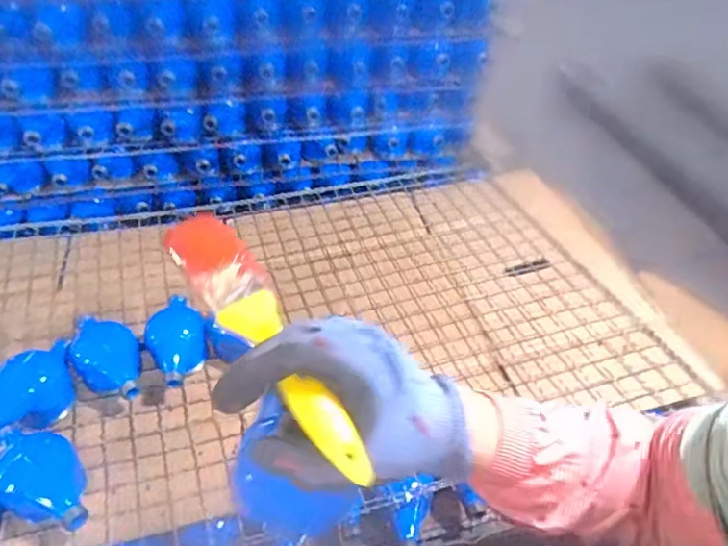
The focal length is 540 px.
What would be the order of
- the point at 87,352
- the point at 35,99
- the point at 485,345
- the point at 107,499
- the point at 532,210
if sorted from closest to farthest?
the point at 107,499
the point at 87,352
the point at 485,345
the point at 35,99
the point at 532,210

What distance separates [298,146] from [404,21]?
0.309m

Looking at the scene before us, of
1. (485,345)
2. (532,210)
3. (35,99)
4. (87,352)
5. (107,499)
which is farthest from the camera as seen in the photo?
(532,210)

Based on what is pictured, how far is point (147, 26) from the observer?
92.4 cm

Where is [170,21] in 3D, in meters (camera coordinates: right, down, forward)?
(-0.326, -0.425, 0.923)

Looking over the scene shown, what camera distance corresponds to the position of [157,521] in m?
0.629

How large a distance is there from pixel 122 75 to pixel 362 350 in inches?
34.58

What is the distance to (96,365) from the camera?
723 mm

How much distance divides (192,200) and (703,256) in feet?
3.614

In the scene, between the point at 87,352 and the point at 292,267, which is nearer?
the point at 87,352

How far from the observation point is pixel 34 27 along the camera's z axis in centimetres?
88.1

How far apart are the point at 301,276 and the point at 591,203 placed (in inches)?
27.10

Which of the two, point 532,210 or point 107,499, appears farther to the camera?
point 532,210

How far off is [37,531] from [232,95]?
0.760m

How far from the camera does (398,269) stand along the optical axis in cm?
94.0

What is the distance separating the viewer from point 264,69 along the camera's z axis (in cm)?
99.6

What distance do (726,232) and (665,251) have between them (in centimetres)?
12.6

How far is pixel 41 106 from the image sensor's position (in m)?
0.961

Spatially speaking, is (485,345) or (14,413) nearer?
(14,413)

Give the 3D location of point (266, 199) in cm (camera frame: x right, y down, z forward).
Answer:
(-19.7, -14.9, 110.3)

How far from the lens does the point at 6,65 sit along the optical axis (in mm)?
911

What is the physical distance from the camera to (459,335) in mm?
827

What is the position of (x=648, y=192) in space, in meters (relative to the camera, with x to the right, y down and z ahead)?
(0.690, -0.194, 1.296)
